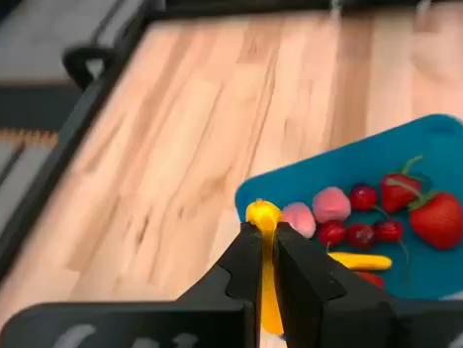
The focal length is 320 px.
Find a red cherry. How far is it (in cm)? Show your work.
Position in the image: (363, 194)
Opposite edges: (349, 197), (377, 197)
Apparent span = 377 - 349 = 28 px
Physical span ≈ 2.4 cm
Distance = focal length × physical span / apparent span = 320 × 2.4 / 28 = 27.4 cm
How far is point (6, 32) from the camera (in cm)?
249.9
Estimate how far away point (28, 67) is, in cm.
213.2
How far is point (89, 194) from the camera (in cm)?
38.3
